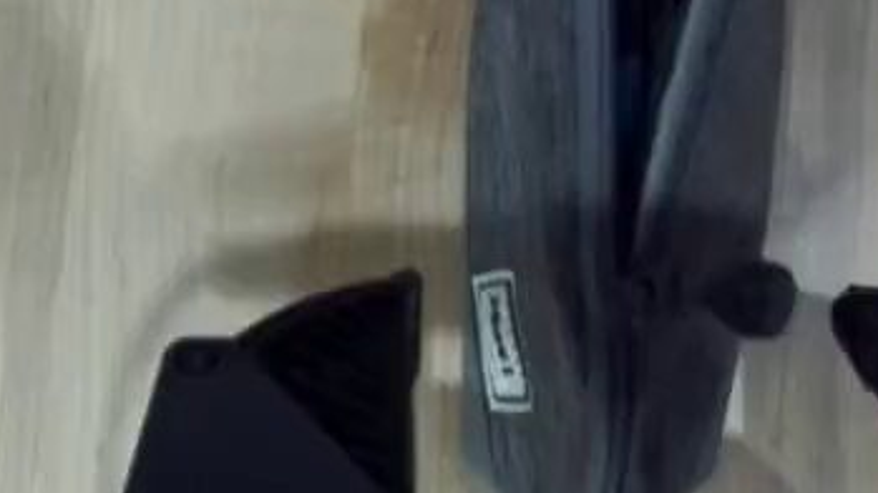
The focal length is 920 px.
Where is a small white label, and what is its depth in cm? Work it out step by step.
Position in the image: (494, 282)
Opposite edges: (490, 271), (510, 411)
Size in pixels = √((510 − 490)² + (411 − 271)²) = 141 px
Real size ≈ 3.3 cm
Depth = focal length × real size / size in pixels = 920 × 3.3 / 141 = 21.5 cm
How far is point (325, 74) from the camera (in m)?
0.300
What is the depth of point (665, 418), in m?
0.206
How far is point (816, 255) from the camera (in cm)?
28.5
